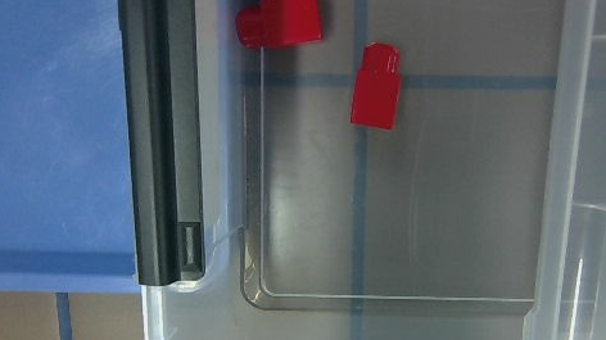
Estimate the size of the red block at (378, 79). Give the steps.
Actual size ≈ 5.9 cm
Edge pixels: (371, 126), (384, 44)
Size in the image = √((384 − 371)² + (126 − 44)²) = 83 px
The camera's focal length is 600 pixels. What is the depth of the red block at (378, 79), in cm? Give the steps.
Depth = focal length × actual size / size in the image = 600 × 5.9 / 83 = 42.7 cm
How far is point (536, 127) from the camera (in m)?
0.460
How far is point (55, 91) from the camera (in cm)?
44.3
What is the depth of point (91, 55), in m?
0.438
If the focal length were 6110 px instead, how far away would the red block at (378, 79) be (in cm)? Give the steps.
Depth = focal length × actual size / size in the image = 6110 × 5.9 / 83 = 434.3 cm
